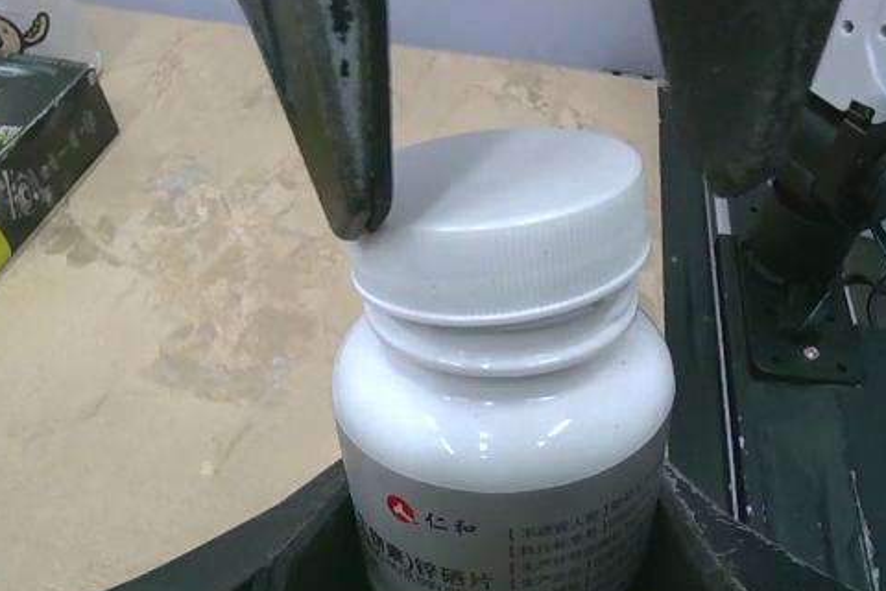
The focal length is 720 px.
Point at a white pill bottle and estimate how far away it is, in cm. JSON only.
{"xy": [504, 377], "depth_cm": 8.7}
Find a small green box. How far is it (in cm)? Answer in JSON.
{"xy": [32, 122], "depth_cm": 44.7}
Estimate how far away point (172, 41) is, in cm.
61.6
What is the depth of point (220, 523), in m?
0.351
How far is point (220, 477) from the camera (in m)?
0.366
